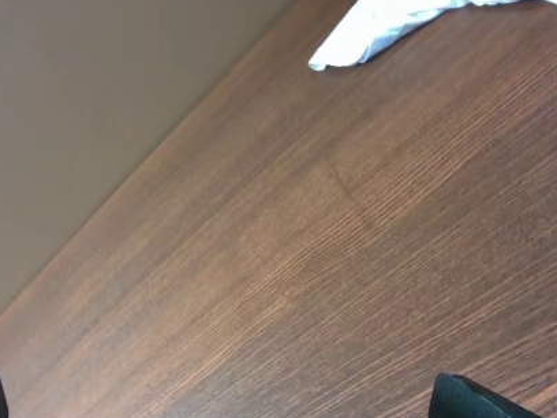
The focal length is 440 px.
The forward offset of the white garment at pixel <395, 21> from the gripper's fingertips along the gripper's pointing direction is 12.9 in.
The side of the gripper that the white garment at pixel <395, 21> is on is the right.
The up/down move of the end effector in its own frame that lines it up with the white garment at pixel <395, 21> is 3.1 in up.
